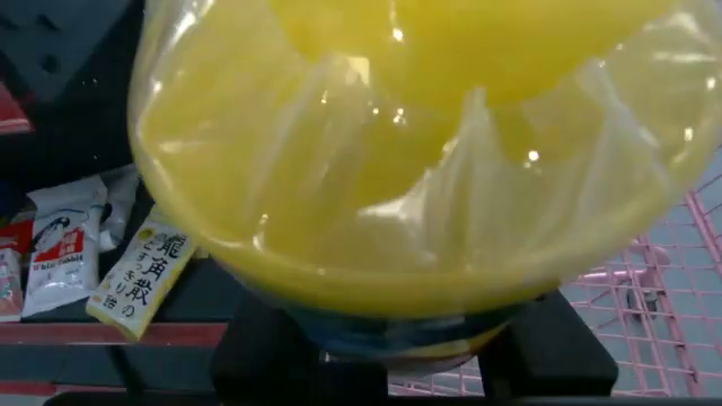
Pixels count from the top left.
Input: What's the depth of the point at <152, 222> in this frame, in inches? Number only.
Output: 24.3
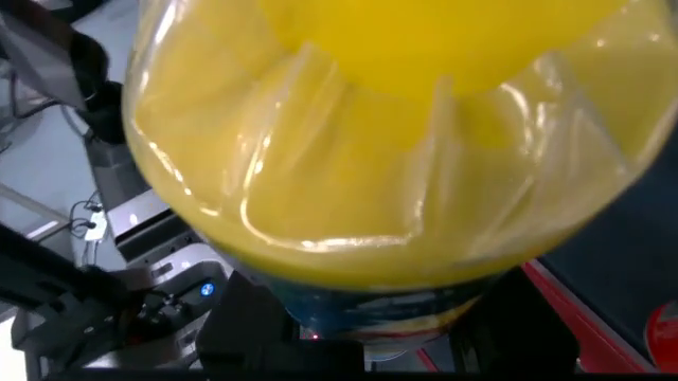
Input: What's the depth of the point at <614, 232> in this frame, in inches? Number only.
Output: 10.8
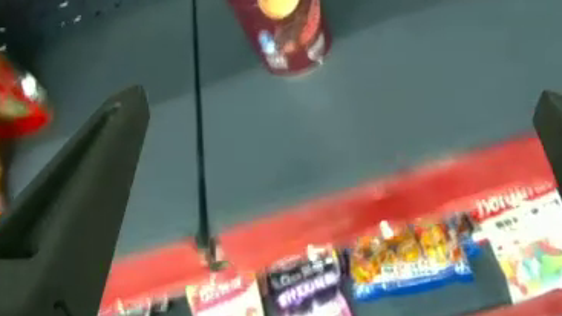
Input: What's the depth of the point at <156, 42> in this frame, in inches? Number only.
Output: 20.1
